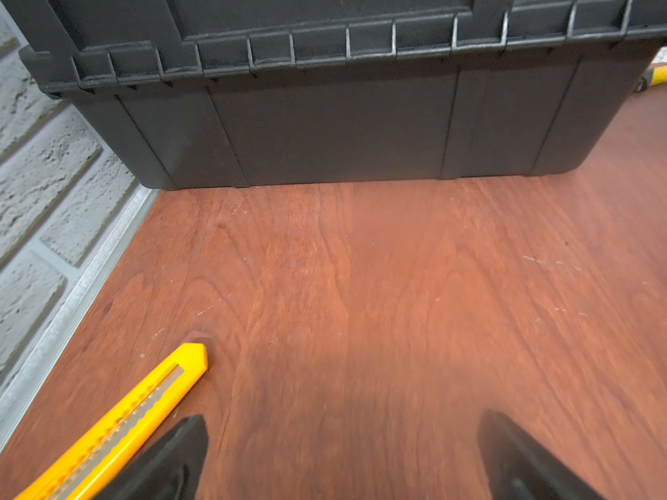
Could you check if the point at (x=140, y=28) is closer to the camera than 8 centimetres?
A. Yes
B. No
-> B. No
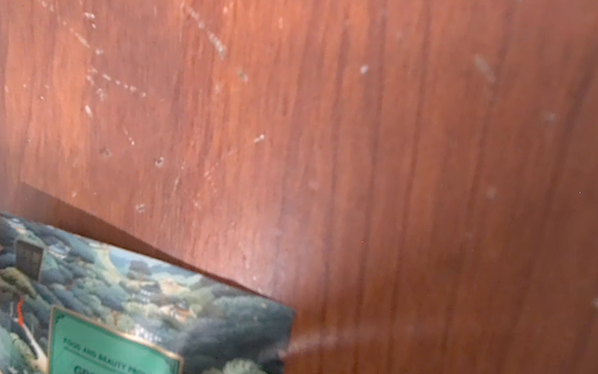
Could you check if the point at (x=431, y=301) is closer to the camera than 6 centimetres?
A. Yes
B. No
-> B. No
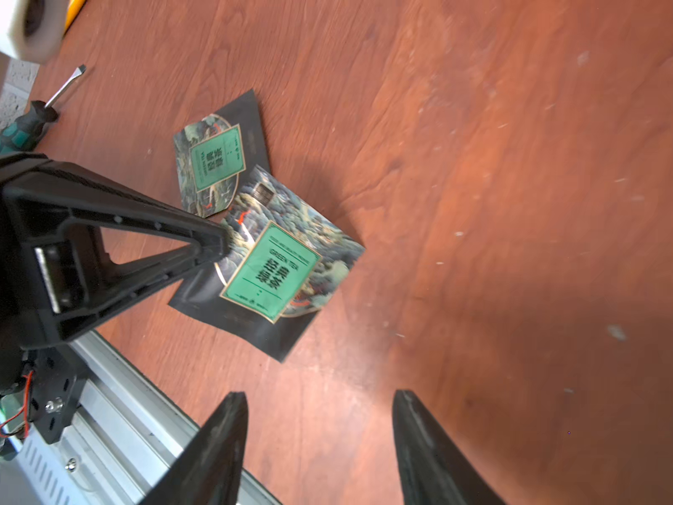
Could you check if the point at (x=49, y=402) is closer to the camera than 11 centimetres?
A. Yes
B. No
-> B. No
